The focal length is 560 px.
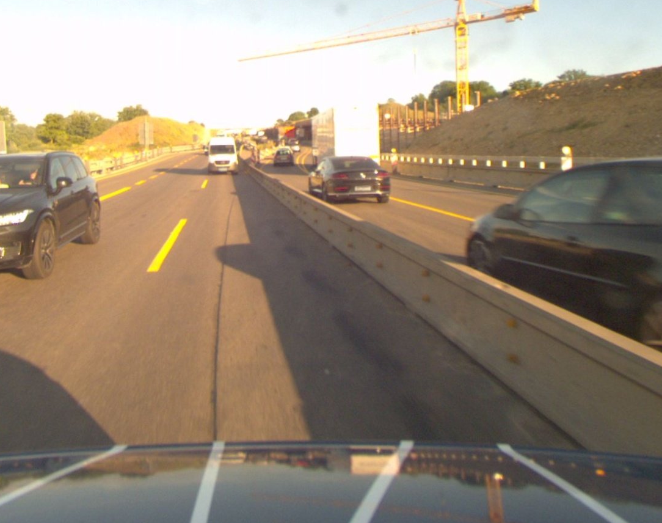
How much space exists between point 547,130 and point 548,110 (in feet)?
10.8

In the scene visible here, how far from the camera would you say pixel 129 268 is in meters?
8.27

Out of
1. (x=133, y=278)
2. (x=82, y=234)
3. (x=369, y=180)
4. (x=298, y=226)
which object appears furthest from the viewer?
(x=369, y=180)

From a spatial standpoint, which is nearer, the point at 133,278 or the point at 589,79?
the point at 133,278

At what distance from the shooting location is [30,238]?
250 inches

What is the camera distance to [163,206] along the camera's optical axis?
17384 mm

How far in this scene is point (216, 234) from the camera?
38.2 ft

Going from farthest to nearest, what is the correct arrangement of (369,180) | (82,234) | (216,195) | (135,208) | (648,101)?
(648,101) → (216,195) → (135,208) → (369,180) → (82,234)

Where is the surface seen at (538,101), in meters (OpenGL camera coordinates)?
(12.32, 9.96, -36.32)

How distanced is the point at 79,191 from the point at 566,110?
98.5ft

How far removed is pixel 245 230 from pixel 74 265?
14.4 ft

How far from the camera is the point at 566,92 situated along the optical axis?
3557 cm

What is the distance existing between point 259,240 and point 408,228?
3305mm

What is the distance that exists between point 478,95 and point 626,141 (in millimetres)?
27724

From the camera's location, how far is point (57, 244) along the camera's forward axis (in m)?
7.48

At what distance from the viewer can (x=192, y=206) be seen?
1721 cm

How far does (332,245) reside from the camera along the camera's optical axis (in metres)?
9.35

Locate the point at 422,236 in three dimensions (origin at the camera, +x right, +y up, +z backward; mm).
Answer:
(1588, 520, -11244)

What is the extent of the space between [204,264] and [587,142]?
23.7 metres

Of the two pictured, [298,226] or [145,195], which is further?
[145,195]

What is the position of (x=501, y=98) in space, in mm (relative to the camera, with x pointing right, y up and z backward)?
(12411, 12544, -44330)

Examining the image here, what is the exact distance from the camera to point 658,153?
22.6 metres

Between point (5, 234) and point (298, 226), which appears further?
point (298, 226)
